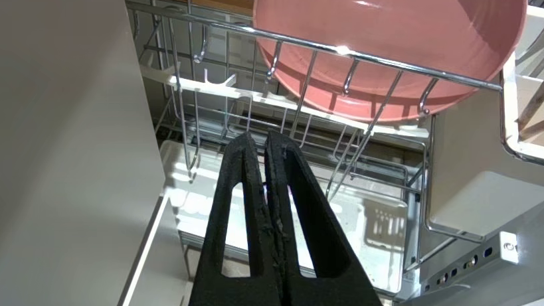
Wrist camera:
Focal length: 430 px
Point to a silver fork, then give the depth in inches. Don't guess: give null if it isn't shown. null
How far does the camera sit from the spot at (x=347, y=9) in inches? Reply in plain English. Close to 15.4 inches.
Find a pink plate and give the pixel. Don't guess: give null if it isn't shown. (x=390, y=16)
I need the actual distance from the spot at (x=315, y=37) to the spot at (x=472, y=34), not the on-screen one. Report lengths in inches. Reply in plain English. About 5.0 inches.
